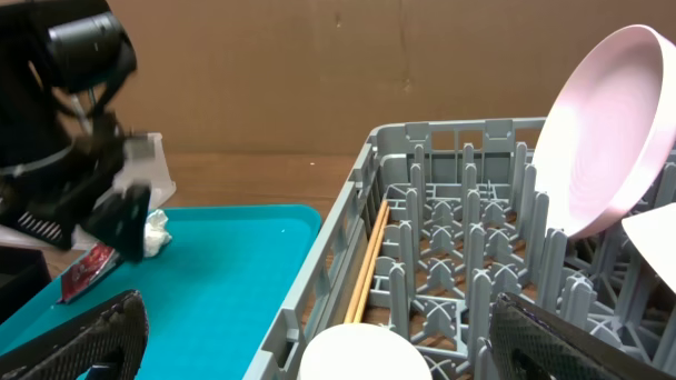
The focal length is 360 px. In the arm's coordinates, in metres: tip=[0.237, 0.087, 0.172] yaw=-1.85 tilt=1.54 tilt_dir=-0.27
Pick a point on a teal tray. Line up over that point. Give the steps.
Teal tray: at (215, 281)
Where the gripper would land: below the image
Gap right in the image ≈ -0.143 m
Gap up in the image ≈ 0.236 m
Image right, in the arm's axes = (cos(yaw), sin(yaw)) = (cos(-1.85), sin(-1.85)) = (-0.276, -0.961)
Image up, in the arm's axes = (-sin(yaw), cos(yaw)) = (0.961, -0.276)
Move = gap right × image right + gap up × image up = -0.143 × (-0.276, -0.961) + 0.236 × (0.961, -0.276) = (0.266, 0.072) m
Goal = tip + move = (0.237, 0.087) + (0.266, 0.072) = (0.503, 0.159) m
Length of the move = √(0.266² + 0.072²) = 0.276 m
Lined up before the move (within 0.02 m)? 0.276 ≥ 0.02, so no
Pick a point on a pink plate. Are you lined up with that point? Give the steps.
Pink plate: at (607, 136)
Where the gripper would land: below the image
Gap right in the image ≈ 0.239 m
Gap up in the image ≈ 0.222 m
Image right, in the arm's axes = (cos(yaw), sin(yaw)) = (cos(-1.85), sin(-1.85)) = (-0.276, -0.961)
Image up, in the arm's axes = (-sin(yaw), cos(yaw)) = (0.961, -0.276)
Move = gap right × image right + gap up × image up = 0.239 × (-0.276, -0.961) + 0.222 × (0.961, -0.276) = (0.147, -0.291) m
Goal = tip + move = (0.237, 0.087) + (0.147, -0.291) = (0.384, -0.204) m
Length of the move = √(0.147² + (-0.291)²) = 0.326 m
Lined up (within 0.02 m)? 0.326 ≥ 0.02, so no
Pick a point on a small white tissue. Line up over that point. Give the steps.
Small white tissue: at (158, 237)
Where the gripper would land: below the image
Gap right in the image ≈ -0.232 m
Gap up in the image ≈ 0.307 m
Image right, in the arm's axes = (cos(yaw), sin(yaw)) = (cos(-1.85), sin(-1.85)) = (-0.276, -0.961)
Image up, in the arm's axes = (-sin(yaw), cos(yaw)) = (0.961, -0.276)
Move = gap right × image right + gap up × image up = -0.232 × (-0.276, -0.961) + 0.307 × (0.961, -0.276) = (0.359, 0.138) m
Goal = tip + move = (0.237, 0.087) + (0.359, 0.138) = (0.596, 0.225) m
Length of the move = √(0.359² + 0.138²) = 0.385 m
Lined up before the move (within 0.02 m)? 0.385 ≥ 0.02, so no
